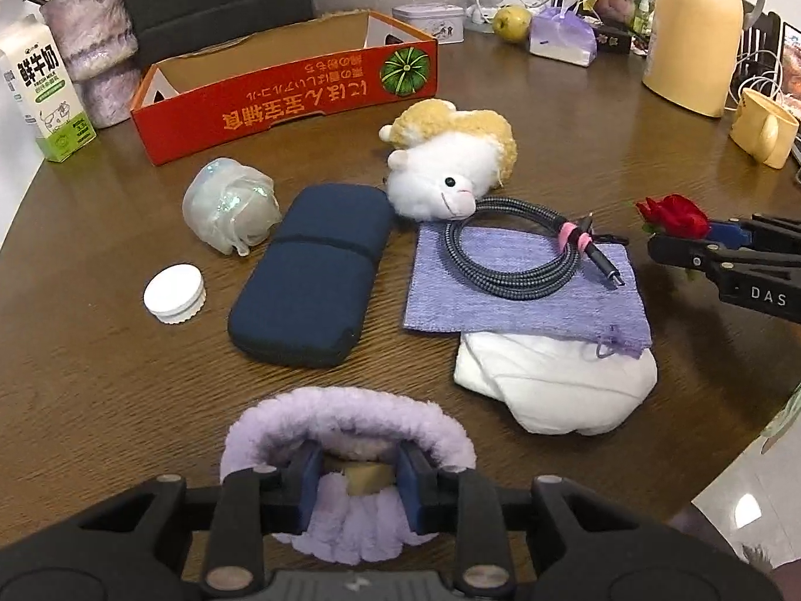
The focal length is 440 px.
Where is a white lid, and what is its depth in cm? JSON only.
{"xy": [173, 294], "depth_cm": 26.2}
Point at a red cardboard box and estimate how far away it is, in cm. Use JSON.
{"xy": [192, 103], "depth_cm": 36.9}
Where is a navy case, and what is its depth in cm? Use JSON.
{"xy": [300, 307], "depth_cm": 23.0}
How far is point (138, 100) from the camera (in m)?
0.381
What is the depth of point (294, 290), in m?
0.235
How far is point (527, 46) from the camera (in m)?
0.584
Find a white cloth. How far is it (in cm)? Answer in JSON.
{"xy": [555, 386], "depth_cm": 20.0}
